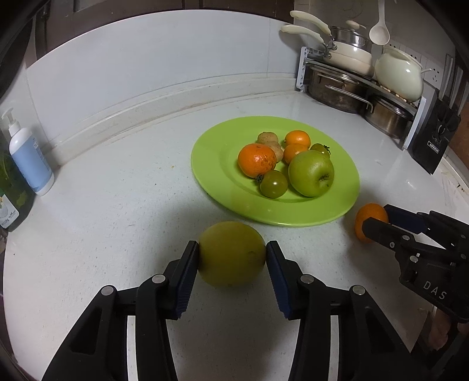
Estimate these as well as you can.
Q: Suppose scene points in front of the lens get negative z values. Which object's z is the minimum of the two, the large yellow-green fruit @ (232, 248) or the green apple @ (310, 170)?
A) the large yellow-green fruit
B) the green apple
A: B
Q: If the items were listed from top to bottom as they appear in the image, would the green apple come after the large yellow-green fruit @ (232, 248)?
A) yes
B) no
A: B
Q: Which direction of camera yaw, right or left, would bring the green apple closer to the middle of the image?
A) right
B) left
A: A
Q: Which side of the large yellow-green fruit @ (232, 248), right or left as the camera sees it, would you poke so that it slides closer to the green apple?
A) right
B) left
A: B
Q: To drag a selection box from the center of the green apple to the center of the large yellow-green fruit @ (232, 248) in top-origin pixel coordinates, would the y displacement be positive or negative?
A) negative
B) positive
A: B
